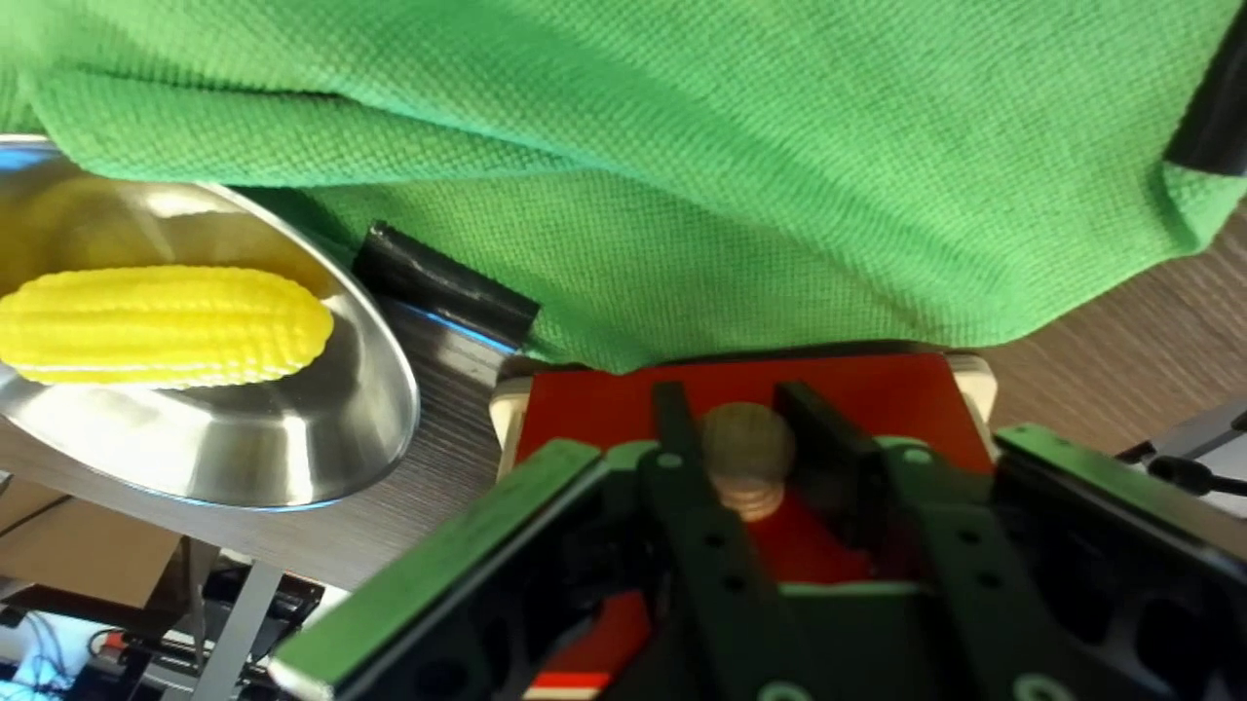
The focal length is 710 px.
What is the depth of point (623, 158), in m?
0.154
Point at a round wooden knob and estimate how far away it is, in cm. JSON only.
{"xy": [747, 442], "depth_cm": 16.7}
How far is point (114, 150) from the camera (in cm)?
13.7
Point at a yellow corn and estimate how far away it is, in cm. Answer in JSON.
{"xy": [166, 325], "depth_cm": 18.1}
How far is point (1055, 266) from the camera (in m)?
0.178
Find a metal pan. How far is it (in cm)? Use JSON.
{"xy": [380, 429], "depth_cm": 22.2}
